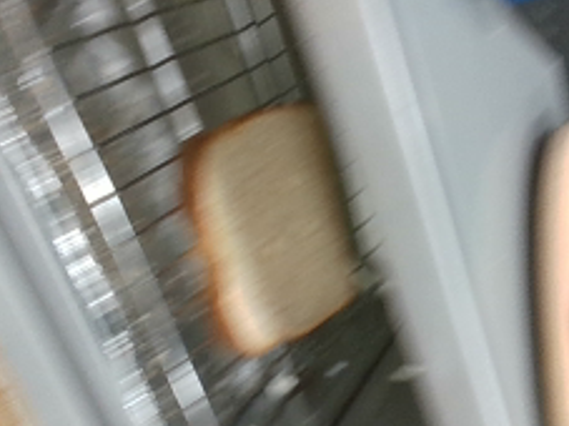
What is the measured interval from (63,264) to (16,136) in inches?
2.13

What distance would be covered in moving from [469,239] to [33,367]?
0.610ft

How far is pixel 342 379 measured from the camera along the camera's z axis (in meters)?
0.428

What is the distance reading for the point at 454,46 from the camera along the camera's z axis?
26.7 cm

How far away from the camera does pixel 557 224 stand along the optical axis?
30.0 centimetres

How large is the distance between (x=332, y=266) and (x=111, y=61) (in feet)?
0.480

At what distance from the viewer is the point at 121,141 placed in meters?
0.380

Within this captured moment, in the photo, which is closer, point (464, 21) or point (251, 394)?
point (464, 21)

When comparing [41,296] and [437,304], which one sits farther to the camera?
[41,296]

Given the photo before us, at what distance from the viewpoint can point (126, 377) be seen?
1.113ft

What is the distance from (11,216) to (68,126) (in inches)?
2.15

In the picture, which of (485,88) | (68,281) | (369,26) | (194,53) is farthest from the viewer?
(194,53)

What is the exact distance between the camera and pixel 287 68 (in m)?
0.495

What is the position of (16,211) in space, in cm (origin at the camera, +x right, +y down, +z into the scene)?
(-10.4, -0.1, 30.8)

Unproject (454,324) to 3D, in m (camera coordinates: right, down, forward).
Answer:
(0.058, 0.038, 0.258)

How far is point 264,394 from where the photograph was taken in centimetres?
43.8

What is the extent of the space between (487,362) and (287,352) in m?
0.194

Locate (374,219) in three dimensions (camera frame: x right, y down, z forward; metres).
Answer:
(0.030, 0.002, 0.253)

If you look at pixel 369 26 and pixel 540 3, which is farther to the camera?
pixel 540 3

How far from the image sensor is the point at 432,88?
248 mm

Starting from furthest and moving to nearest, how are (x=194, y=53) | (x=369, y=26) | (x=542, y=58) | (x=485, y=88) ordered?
1. (x=194, y=53)
2. (x=542, y=58)
3. (x=485, y=88)
4. (x=369, y=26)

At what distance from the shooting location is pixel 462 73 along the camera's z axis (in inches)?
10.66

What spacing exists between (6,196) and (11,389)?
0.258 feet
